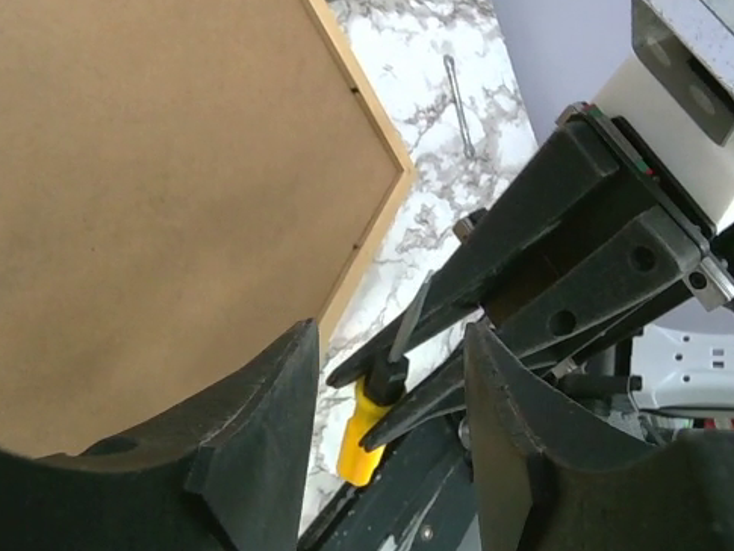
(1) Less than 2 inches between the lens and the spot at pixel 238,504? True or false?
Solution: false
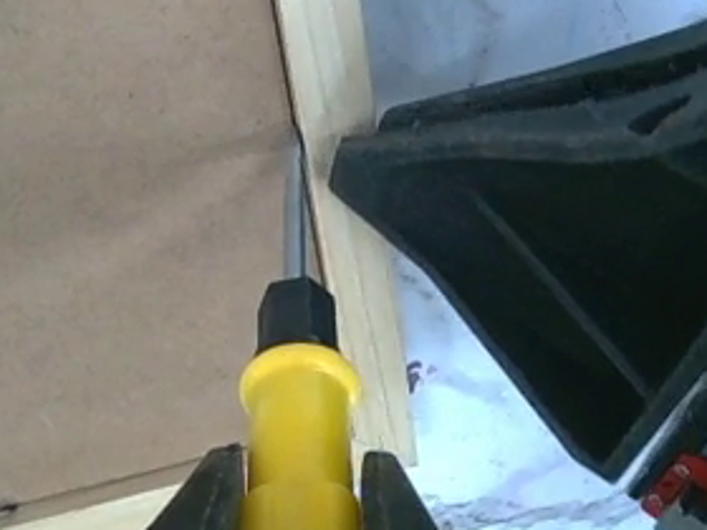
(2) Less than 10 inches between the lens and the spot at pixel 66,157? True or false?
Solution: true
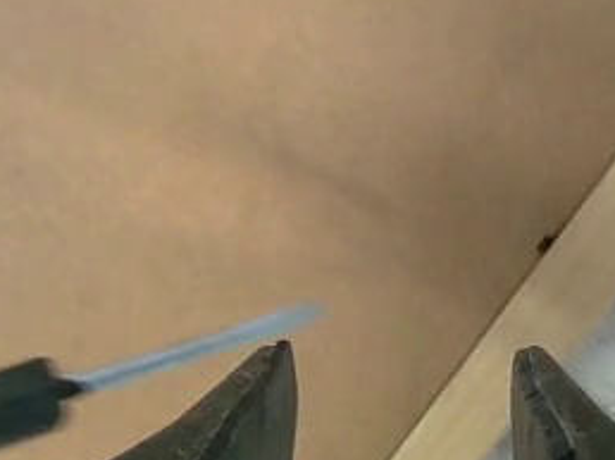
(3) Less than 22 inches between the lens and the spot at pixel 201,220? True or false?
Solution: true
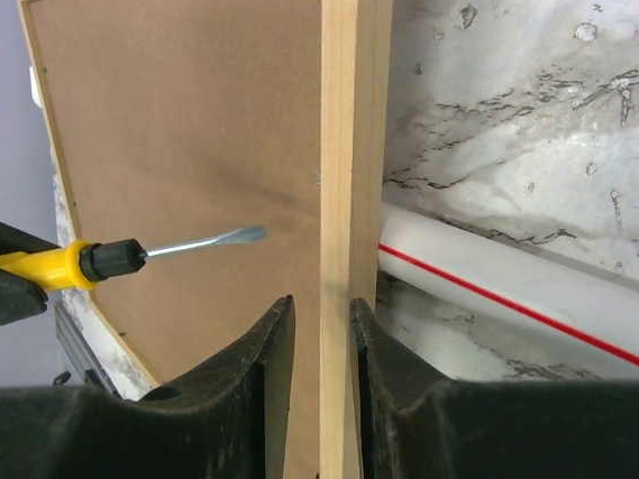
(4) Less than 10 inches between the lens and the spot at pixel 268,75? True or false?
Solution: true
